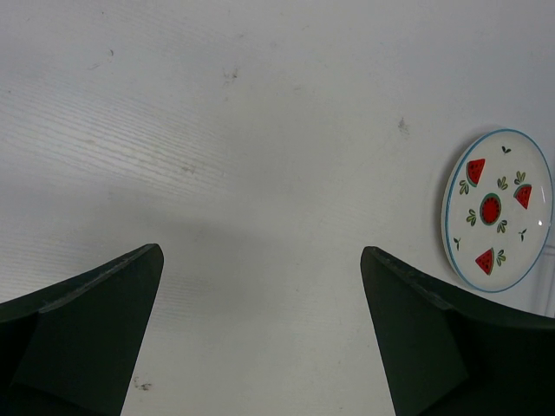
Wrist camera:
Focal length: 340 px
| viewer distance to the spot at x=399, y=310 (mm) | 106 |
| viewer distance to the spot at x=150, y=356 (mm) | 279 |
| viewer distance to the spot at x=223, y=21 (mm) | 278 |
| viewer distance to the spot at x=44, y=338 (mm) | 74 |
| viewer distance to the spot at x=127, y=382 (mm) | 118 |
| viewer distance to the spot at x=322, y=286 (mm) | 341 |
